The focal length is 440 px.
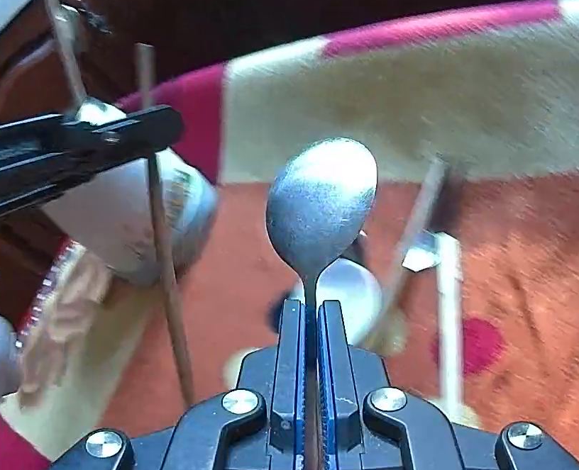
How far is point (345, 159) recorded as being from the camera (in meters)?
0.143

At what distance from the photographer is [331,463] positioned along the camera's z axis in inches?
2.79

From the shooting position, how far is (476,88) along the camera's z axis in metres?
0.214

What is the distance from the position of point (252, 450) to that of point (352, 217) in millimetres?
79

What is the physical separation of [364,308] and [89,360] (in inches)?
9.70

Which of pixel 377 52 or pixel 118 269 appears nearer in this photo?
pixel 377 52

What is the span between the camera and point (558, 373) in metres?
0.151

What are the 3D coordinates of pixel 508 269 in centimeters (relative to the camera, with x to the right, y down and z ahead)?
(10.3, 1.7, 18.9)

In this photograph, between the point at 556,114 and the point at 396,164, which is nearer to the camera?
the point at 556,114

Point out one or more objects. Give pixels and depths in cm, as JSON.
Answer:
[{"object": "spoon", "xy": [322, 197], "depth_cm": 13.7}]

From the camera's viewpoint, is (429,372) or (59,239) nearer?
(429,372)

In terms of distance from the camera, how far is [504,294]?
0.184 m

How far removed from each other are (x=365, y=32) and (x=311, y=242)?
0.631 ft

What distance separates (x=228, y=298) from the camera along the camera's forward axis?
28.3 centimetres

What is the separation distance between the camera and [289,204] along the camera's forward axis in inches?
5.42

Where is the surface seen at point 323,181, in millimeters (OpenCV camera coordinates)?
(11, -17, 140)

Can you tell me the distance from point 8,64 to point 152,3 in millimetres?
402

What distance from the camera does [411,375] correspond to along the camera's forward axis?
0.624 ft
